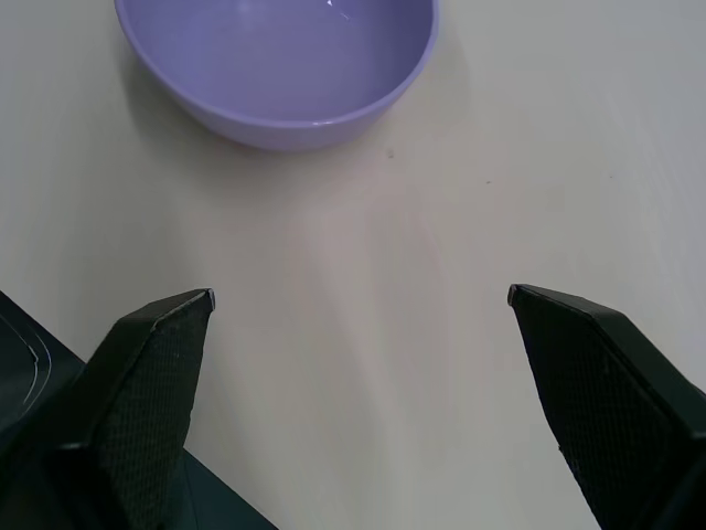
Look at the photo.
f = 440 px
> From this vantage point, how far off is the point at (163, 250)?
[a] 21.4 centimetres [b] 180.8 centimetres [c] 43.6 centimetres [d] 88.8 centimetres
a
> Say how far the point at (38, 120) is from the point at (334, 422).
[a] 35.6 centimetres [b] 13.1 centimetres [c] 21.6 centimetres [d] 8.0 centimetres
c
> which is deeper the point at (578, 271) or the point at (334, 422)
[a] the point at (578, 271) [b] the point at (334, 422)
a
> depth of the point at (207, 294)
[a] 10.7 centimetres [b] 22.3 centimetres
a
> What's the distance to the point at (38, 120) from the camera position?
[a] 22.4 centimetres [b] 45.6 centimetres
a
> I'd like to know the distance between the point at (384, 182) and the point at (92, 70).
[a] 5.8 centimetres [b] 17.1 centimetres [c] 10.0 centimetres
b
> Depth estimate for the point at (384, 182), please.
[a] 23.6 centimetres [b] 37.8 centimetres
a
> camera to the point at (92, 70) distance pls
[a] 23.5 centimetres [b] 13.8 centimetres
a
